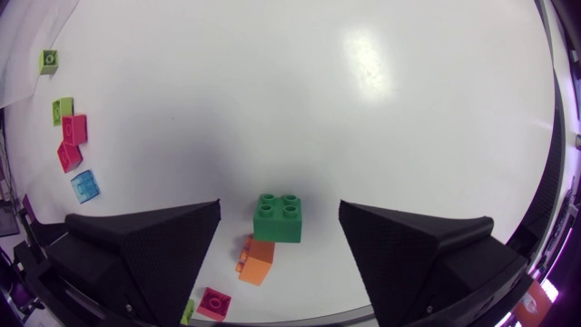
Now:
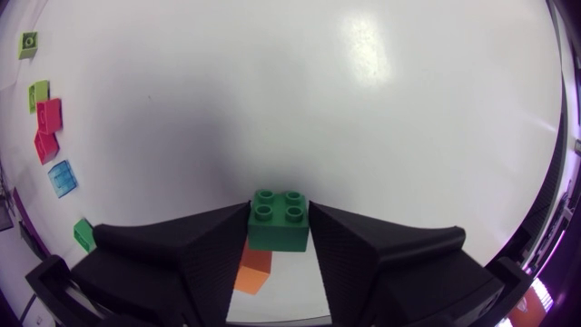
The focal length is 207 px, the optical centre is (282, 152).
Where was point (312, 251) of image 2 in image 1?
[310, 248]
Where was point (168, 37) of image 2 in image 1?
[188, 71]
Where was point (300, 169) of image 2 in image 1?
[296, 176]
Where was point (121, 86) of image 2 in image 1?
[147, 109]
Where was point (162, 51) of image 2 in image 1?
[184, 82]
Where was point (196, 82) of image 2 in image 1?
[212, 108]
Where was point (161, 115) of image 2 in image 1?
[183, 134]
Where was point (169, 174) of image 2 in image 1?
[189, 182]
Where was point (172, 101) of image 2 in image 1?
[192, 122]
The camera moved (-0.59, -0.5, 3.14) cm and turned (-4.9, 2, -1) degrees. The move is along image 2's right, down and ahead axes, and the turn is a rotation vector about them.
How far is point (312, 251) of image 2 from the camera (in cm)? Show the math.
Match in image 1: (310, 248)
Lens distortion: too large to triangulate
Depth ≈ 14.6 cm
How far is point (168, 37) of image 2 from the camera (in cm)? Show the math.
Match in image 1: (188, 71)
Lens distortion: too large to triangulate
Depth ≈ 9.6 cm
